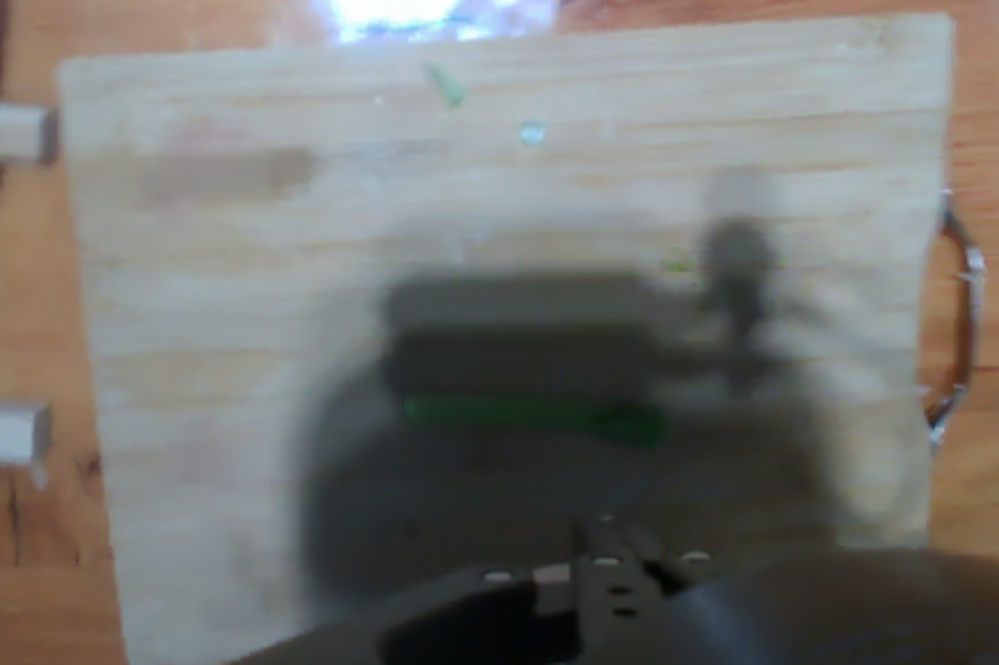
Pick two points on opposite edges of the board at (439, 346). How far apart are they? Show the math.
Physical span ≈ 32.3 cm
Opposite edges: (93, 365), (917, 322)
Span in pixels = √((917 - 93)² + (365 - 322)²) = 825 px
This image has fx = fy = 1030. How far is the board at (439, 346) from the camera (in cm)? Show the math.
Distance = focal length · physical span / span in pixels = 1030 · 32.3 / 825 = 40.3 cm
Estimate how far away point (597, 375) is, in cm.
40.8
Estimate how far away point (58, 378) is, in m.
0.420
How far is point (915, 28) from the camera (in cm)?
38.6
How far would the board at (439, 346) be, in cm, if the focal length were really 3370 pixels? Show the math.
Distance = focal length · physical span / span in pixels = 3370 · 32.3 / 825 = 131.9 cm
